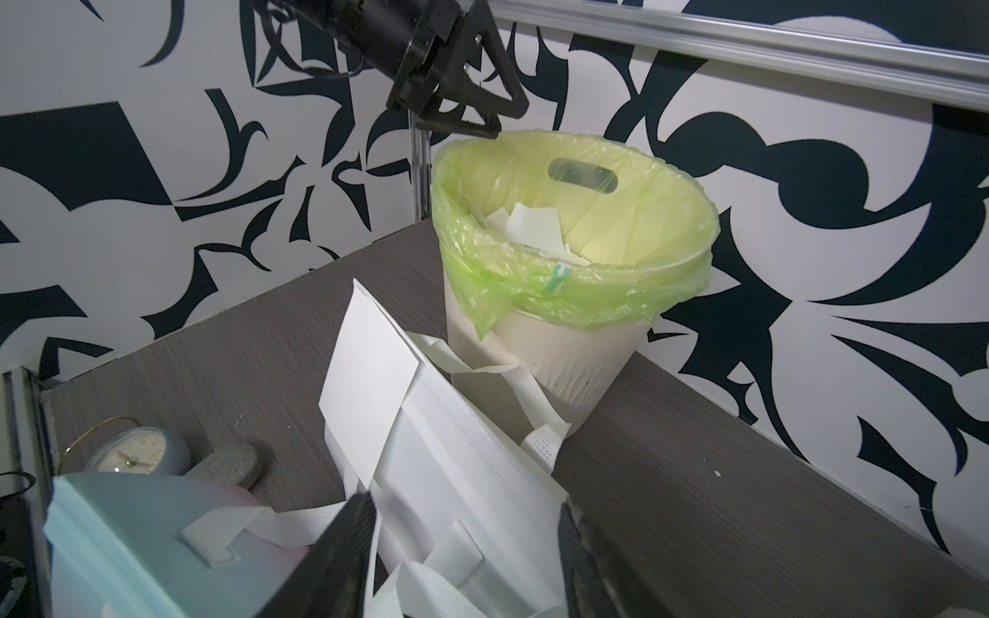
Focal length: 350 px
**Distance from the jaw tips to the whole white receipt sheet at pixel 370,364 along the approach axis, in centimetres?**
14.9

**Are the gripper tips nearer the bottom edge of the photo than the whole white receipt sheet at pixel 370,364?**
yes

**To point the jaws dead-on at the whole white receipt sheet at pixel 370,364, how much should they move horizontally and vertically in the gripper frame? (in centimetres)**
left by 8.0, down by 5.8

